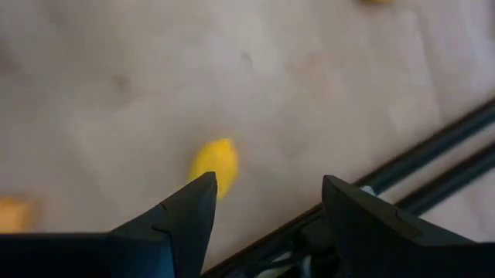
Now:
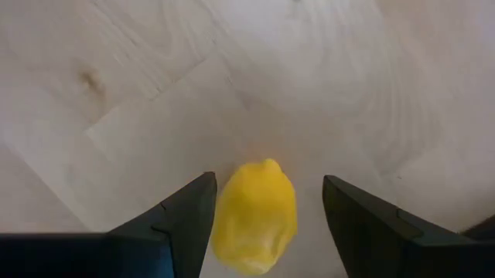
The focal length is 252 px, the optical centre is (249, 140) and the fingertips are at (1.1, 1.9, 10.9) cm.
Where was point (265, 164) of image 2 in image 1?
[222, 142]
